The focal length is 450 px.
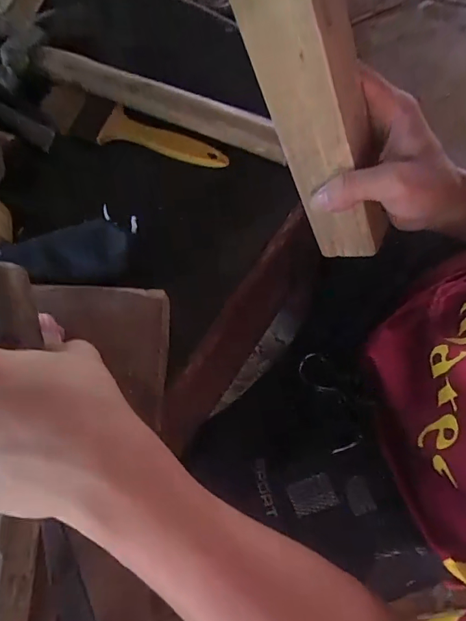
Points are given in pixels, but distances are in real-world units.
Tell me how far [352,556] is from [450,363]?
203 millimetres

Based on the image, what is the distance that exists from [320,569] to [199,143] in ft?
1.101

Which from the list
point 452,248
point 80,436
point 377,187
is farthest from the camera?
point 452,248

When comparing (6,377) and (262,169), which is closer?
(6,377)

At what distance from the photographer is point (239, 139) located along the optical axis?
39.0 cm

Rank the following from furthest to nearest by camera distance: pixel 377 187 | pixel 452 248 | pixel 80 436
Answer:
pixel 452 248 > pixel 377 187 > pixel 80 436

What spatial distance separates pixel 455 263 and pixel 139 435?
0.297 meters

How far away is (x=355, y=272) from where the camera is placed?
0.382m

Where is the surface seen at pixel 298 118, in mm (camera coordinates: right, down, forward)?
(41, -121, 293)

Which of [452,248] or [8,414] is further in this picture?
[452,248]

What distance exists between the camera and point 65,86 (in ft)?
1.307

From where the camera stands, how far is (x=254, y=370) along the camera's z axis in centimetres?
40.9

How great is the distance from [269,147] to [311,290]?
0.412 ft

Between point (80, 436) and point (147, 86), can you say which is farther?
point (147, 86)

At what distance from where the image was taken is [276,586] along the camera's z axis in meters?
0.213

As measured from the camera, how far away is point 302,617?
8.20 inches

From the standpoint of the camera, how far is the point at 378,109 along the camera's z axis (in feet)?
0.981

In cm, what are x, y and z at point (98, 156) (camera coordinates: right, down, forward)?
(-11.7, -13.4, 39.7)

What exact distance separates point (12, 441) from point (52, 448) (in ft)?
0.059

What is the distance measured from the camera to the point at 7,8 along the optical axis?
42.5cm

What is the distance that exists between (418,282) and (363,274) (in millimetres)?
47

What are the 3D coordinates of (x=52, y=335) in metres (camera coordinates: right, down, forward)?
(-0.112, 0.016, 0.274)

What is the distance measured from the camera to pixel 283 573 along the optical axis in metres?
0.221
